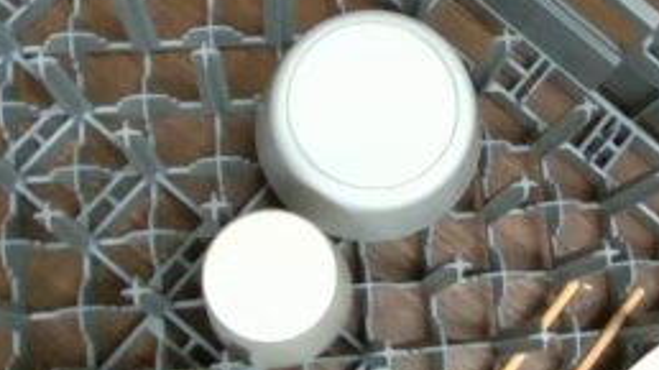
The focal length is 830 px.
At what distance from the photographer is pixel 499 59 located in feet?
1.518

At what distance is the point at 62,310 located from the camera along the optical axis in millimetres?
452

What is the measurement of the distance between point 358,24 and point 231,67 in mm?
115

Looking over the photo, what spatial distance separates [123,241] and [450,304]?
0.184m

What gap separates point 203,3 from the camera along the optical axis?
19.78 inches

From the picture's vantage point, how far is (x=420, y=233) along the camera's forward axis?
0.470 metres

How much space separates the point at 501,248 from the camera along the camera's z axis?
0.473 meters

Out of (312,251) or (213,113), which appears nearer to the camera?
(312,251)

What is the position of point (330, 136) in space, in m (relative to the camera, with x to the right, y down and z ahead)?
(0.002, -0.022, 0.396)

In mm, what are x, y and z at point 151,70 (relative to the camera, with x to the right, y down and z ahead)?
(-100, -65, 490)

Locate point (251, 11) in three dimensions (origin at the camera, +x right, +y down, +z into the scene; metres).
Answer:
(-0.044, -0.102, 0.503)

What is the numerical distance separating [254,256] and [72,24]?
0.210m

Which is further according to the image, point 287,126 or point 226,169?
point 226,169

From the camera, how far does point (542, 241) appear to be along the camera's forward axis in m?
0.475

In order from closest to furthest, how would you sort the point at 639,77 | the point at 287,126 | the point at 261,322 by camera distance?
the point at 261,322
the point at 287,126
the point at 639,77

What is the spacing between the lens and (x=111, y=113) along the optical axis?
0.480 metres

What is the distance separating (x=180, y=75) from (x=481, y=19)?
185 millimetres

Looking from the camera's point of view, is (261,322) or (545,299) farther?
(545,299)

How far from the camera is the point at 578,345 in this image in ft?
1.492

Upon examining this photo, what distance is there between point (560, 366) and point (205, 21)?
286 mm

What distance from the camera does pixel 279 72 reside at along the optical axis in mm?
405

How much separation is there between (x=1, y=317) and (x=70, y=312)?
0.111 ft

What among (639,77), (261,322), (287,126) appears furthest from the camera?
(639,77)
